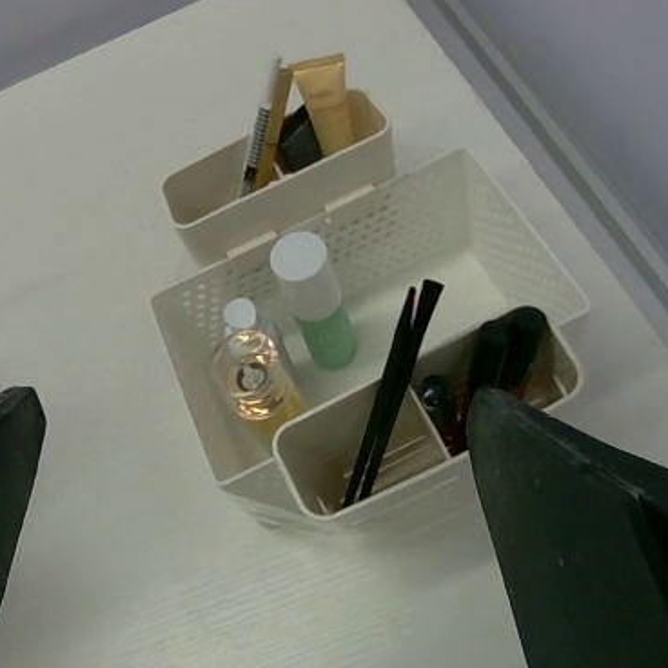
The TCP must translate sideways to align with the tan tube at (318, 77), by 3.4 centimeters right.
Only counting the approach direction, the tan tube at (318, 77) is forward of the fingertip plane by 24.6 centimeters.
